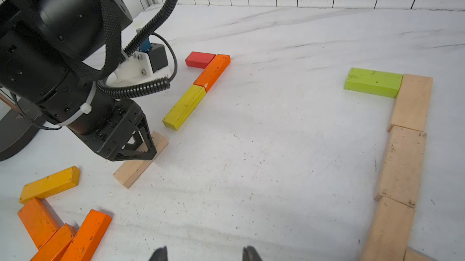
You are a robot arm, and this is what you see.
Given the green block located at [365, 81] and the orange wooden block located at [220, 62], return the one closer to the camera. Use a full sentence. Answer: Of the orange wooden block located at [220, 62] and the green block located at [365, 81], the one nearer the lens is the green block.
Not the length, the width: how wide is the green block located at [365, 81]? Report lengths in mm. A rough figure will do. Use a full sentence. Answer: To fit around the green block located at [365, 81], the fingers should spread 32 millimeters.
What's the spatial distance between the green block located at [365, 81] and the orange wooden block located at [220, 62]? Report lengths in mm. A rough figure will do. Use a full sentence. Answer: distance from the green block located at [365, 81] to the orange wooden block located at [220, 62] is roughly 230 millimeters
